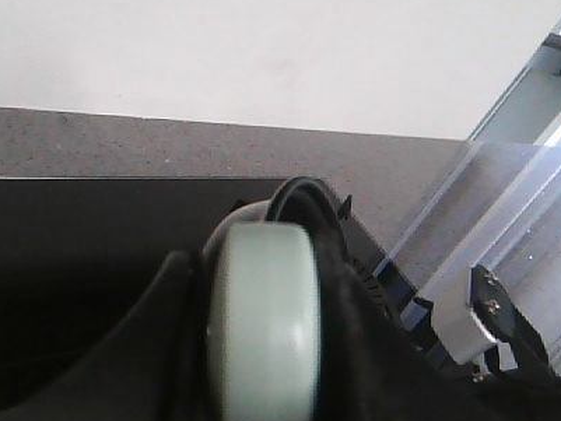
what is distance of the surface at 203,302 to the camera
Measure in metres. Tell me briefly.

Around 0.117m.

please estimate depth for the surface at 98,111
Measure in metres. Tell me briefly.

0.689m, roughly.

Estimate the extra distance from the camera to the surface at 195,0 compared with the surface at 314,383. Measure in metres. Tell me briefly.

Around 0.545m, I think.

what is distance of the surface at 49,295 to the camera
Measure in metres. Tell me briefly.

Maybe 0.489m.

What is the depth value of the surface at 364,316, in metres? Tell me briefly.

Approximately 0.100m.

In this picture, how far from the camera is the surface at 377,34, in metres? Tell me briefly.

0.829m or so.

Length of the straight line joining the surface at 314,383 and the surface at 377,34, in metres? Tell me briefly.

I'd say 0.778m.

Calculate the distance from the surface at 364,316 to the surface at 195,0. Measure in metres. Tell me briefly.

About 0.592m apart.

